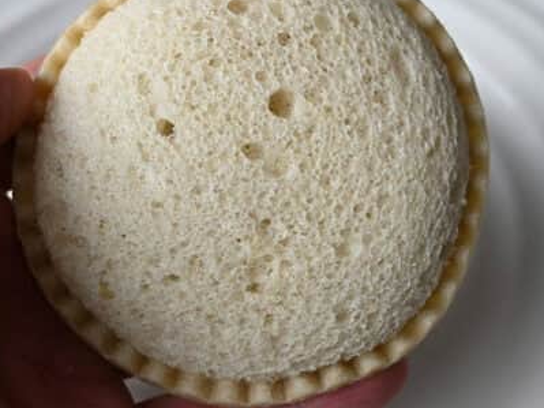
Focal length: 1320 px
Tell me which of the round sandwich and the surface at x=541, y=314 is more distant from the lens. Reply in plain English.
Looks like the surface at x=541, y=314.
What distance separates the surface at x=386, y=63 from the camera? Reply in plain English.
Somewhere near 27.8 cm.
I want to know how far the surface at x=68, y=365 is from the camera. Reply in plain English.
The depth is 29.7 cm.
